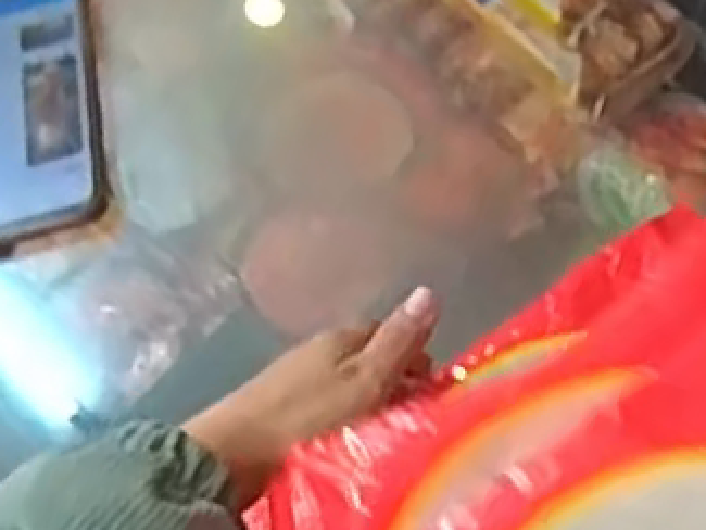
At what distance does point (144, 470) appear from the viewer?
45.2cm

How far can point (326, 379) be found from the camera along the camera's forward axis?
522 mm

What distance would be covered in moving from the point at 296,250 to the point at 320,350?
22.42 inches

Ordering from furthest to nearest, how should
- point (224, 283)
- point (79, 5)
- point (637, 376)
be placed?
point (224, 283) → point (79, 5) → point (637, 376)

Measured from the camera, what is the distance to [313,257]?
1093 mm

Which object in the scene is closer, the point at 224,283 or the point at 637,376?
the point at 637,376

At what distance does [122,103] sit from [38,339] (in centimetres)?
22.0

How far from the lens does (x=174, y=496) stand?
45.8 cm

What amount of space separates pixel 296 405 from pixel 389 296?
1.871 feet

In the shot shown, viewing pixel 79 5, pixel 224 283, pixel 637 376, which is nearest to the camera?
pixel 637 376

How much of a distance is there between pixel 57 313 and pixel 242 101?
0.820 ft

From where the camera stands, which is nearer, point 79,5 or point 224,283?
point 79,5

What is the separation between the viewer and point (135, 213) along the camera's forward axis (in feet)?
3.680

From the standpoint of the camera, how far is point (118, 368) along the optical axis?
1055mm

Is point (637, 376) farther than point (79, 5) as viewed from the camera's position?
No

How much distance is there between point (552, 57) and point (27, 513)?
75.7cm

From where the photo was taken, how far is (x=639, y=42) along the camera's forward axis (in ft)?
3.659

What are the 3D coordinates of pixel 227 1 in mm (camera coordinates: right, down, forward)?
(-118, -250, 1203)

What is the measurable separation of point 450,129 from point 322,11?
0.183 m

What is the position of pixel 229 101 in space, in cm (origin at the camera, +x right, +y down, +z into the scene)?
(-11.2, -15.1, 117.3)

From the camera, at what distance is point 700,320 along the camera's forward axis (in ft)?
1.282

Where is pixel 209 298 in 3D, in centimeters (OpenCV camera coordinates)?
(-11.8, 2.7, 108.6)

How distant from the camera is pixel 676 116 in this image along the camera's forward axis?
3.723 ft
